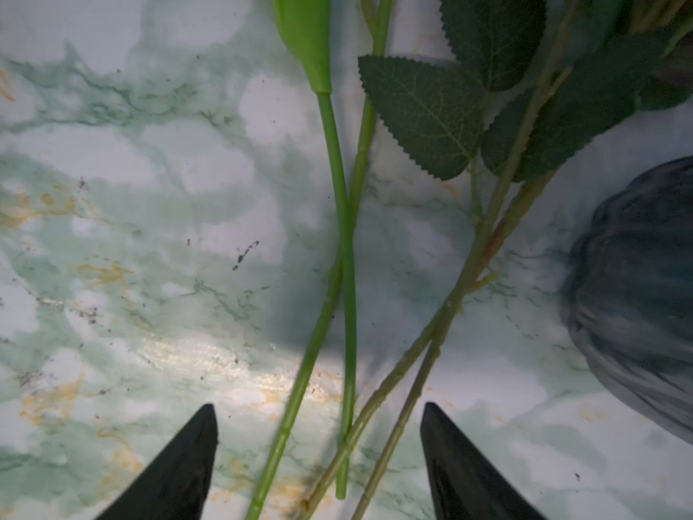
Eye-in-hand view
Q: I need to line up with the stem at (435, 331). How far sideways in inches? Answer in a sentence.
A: Laterally, the stem at (435, 331) lies away from the gripper tips by 2.1 in to the right.
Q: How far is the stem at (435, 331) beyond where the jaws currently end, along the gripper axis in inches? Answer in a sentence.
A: The axial distance from the jaws to the stem at (435, 331) is 1.5 in.
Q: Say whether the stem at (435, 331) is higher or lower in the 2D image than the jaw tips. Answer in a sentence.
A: In the 2D image, the stem at (435, 331) appears higher than the jaw tips.
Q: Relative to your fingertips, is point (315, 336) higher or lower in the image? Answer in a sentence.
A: In the image, point (315, 336) appears higher than the fingertips.
